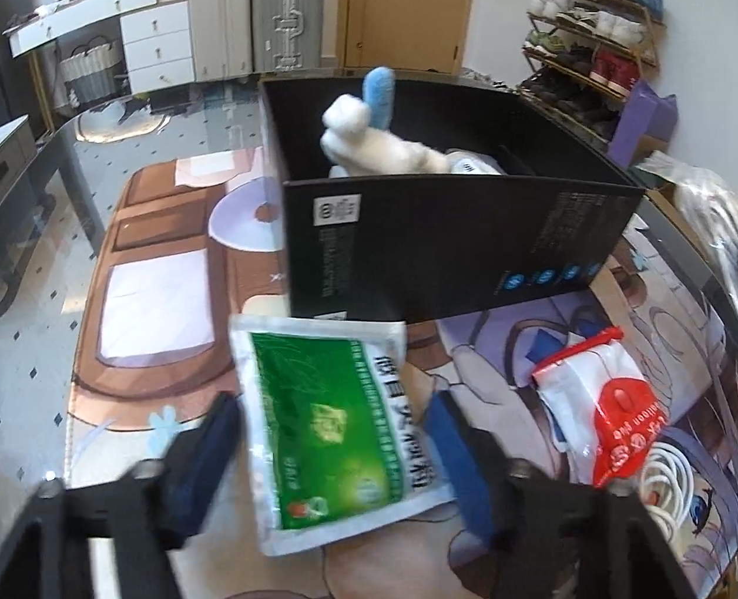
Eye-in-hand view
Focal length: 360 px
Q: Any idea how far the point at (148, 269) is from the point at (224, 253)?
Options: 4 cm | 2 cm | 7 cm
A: 4 cm
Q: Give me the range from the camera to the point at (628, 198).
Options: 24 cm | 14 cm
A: 14 cm
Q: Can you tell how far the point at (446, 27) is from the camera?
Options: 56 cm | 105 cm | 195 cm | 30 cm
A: 195 cm
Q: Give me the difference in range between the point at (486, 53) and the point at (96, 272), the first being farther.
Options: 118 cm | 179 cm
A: 179 cm
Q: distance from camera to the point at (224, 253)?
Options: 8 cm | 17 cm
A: 17 cm
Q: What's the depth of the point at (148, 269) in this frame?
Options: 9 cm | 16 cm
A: 16 cm
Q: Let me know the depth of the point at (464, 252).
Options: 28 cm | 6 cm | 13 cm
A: 13 cm
